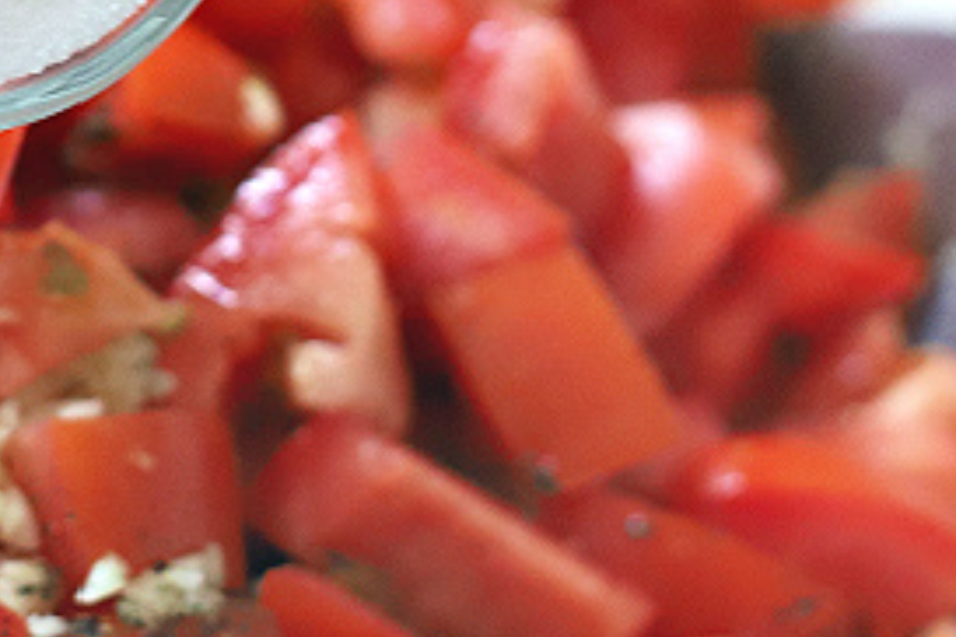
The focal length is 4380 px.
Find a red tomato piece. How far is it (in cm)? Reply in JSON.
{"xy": [439, 551], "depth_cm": 35.3}
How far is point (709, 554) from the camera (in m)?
0.37
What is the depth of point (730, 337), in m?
0.42
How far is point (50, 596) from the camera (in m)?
0.33
